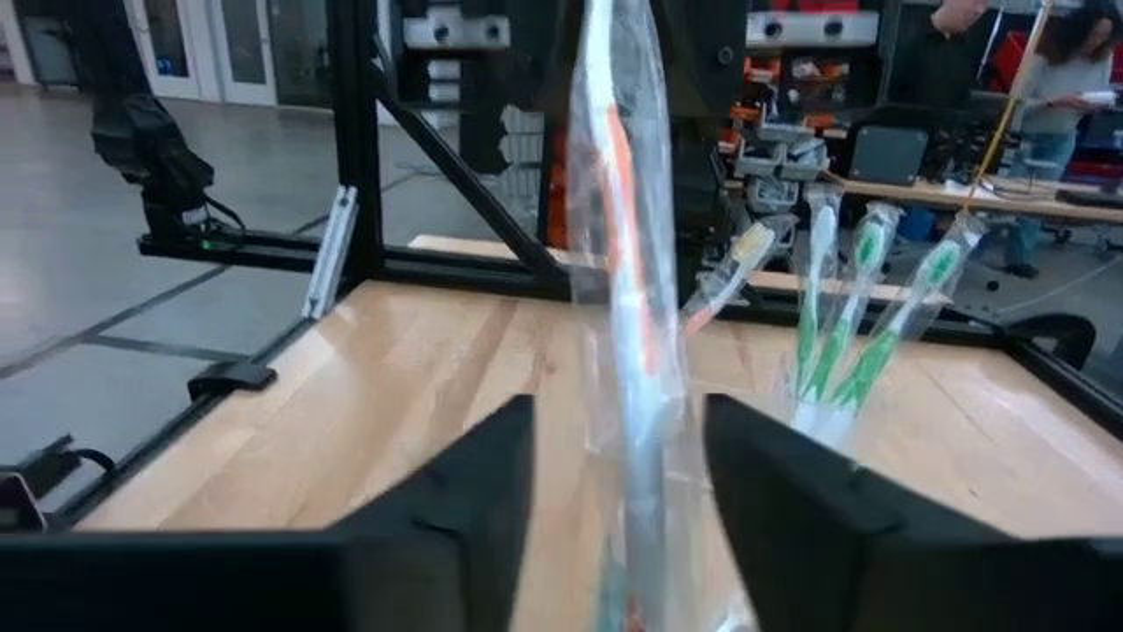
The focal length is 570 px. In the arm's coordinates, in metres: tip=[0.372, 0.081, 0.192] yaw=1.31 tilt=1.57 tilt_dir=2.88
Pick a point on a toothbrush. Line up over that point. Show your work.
Toothbrush: pixel (871, 246)
Going straight down, the gripper lands at: (619, 416)
Error right in the picture ~ 0.182 m
Error up in the picture ~ 0.254 m
Picture right, in the arm's axes = (cos(yaw), sin(yaw)) = (cos(1.31), sin(1.31)) = (0.258, 0.966)
Picture up, in the arm's axes = (-sin(yaw), cos(yaw)) = (-0.966, 0.258)
Move = error right * picture right + error up * picture up = 0.182 * (0.258, 0.966) + 0.254 * (-0.966, 0.258) = (-0.198, 0.241) m
New position = tip + move = (0.372, 0.081) + (-0.198, 0.241) = (0.174, 0.322) m
Length of the move = sqrt((-0.198)**2 + 0.241**2) = 0.312 m
Lined up before moving (within 0.02 m)? 0.312 >= 0.02, so no
